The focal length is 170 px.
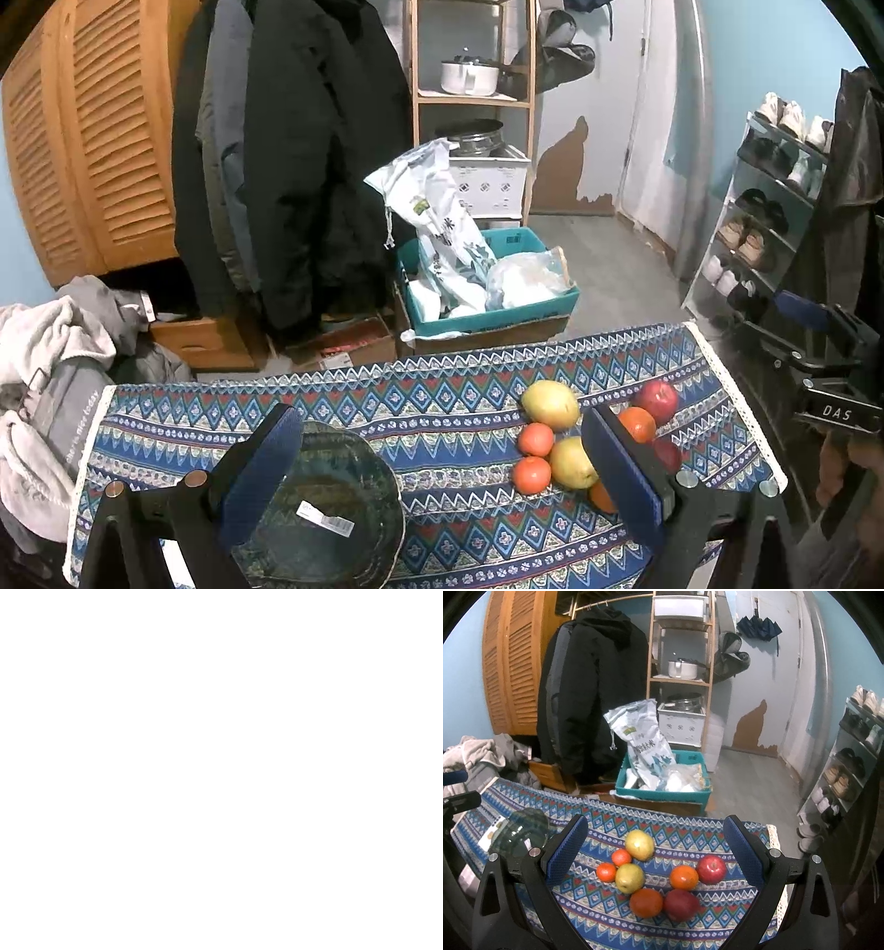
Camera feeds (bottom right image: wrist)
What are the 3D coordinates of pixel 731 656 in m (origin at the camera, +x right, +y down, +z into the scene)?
(0.336, -0.503, 0.584)

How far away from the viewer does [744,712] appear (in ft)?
4.515

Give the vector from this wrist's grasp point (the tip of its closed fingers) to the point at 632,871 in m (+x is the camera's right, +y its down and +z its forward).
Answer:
(-0.048, 0.165, 0.165)

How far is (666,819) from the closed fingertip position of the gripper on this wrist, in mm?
333

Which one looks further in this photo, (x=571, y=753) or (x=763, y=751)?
(x=763, y=751)

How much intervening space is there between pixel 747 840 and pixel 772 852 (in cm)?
1.7

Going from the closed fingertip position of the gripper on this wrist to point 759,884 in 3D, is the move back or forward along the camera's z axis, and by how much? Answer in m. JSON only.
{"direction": "back", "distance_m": 0.074}

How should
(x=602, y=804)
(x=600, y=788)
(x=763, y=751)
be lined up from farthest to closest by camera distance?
1. (x=763, y=751)
2. (x=600, y=788)
3. (x=602, y=804)

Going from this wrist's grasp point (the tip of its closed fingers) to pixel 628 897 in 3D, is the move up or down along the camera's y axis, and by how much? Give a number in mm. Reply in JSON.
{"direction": "down", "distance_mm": 241}

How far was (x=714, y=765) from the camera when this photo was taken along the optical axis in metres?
1.237

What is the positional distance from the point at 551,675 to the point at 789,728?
195.5 cm

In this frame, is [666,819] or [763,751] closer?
[666,819]

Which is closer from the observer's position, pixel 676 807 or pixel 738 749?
pixel 676 807

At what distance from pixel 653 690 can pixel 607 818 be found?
0.712 meters

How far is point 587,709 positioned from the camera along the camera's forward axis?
1.954 feet

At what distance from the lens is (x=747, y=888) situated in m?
0.283

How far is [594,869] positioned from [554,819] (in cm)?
21.7

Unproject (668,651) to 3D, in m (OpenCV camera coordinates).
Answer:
(0.073, -0.699, 0.837)

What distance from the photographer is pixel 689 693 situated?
2.910 ft

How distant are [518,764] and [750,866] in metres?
1.183

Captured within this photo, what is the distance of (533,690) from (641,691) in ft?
1.906

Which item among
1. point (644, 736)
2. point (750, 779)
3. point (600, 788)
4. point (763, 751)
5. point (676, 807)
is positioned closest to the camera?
point (676, 807)

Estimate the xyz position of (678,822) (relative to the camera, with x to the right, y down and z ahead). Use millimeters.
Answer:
(60, 140, 441)

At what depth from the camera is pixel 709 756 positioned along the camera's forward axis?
119.9 cm

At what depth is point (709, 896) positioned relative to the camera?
0.290 meters

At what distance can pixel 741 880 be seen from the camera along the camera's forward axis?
30.7 centimetres

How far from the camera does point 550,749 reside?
2.331ft
